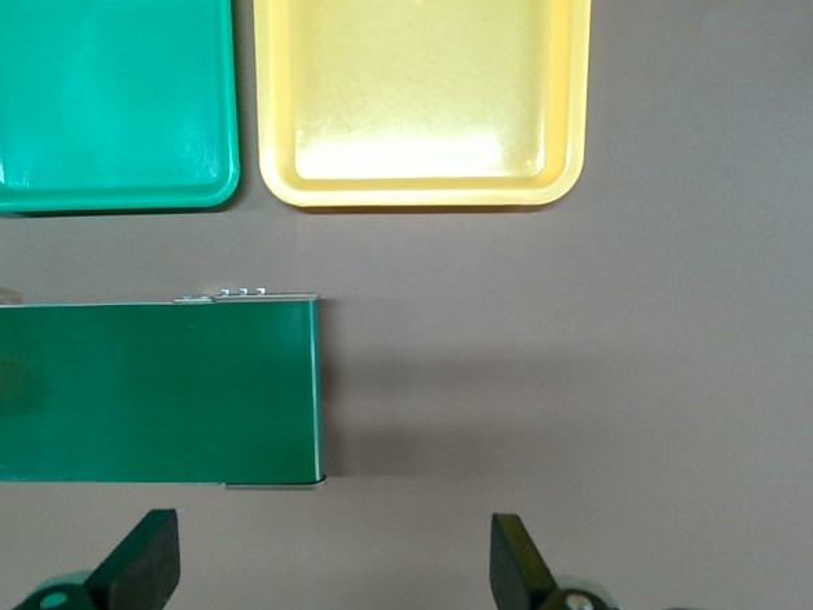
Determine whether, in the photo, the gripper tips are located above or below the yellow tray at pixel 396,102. below
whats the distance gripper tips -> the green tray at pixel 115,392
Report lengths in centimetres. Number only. 33.6
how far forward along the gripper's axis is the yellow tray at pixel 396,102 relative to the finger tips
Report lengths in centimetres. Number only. 32.0
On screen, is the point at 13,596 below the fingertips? yes
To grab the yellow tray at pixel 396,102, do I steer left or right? right
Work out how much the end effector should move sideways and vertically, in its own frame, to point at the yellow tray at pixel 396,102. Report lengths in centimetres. 3.3 right and 22.2 up
